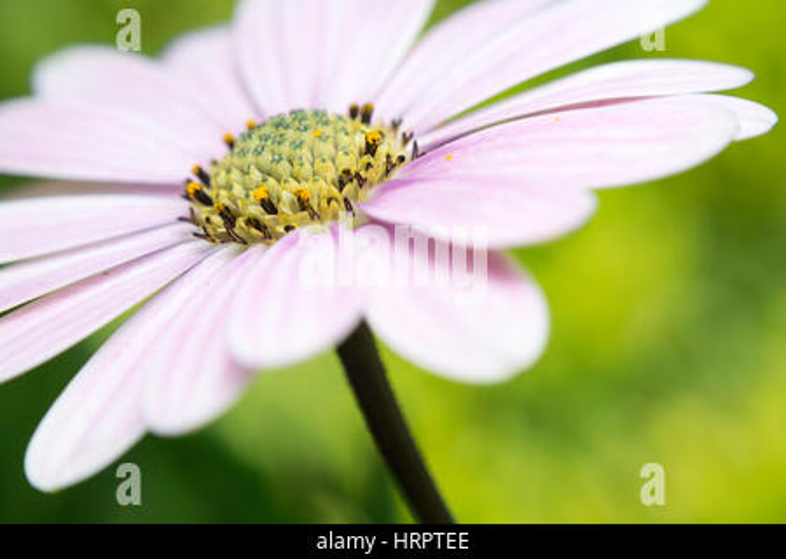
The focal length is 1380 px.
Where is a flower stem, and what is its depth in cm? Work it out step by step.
Position in the image: (390, 427)
Edge pixels: (350, 336), (434, 523)
Apparent size = sqrt((434 - 350)^2 + (523 - 336)^2) = 205 px
Actual size ≈ 1.2 cm
Distance from the camera = focal length * actual size / apparent size = 1380 * 1.2 / 205 = 8.1 cm
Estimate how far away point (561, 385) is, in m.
0.122
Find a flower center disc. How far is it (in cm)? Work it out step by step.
Position in the image: (294, 175)
Edge pixels: (193, 212), (407, 135)
Apparent size = sqrt((407 - 193)^2 + (212 - 135)^2) = 227 px
Actual size ≈ 1.6 cm
Distance from the camera = focal length * actual size / apparent size = 1380 * 1.6 / 227 = 9.7 cm
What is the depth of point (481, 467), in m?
0.119
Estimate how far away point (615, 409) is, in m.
0.120
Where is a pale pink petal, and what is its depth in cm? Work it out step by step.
Position in the image: (589, 145)
Edge pixels: (397, 177), (736, 128)
Apparent size = sqrt((736 - 397)^2 + (177 - 128)^2) = 343 px
Actual size ≈ 1.9 cm
Distance from the camera = focal length * actual size / apparent size = 1380 * 1.9 / 343 = 7.6 cm
